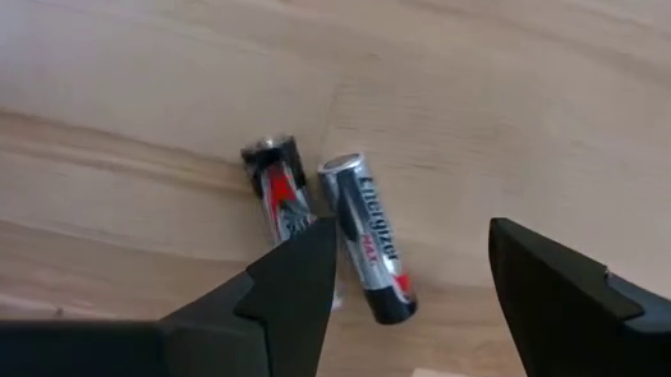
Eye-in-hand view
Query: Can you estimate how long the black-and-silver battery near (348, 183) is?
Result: about 5.1 centimetres
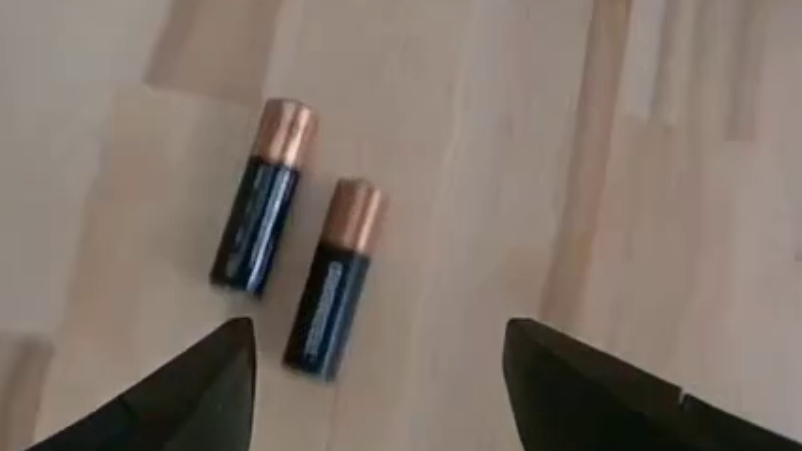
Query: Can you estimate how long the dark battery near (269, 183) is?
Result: about 4.9 centimetres
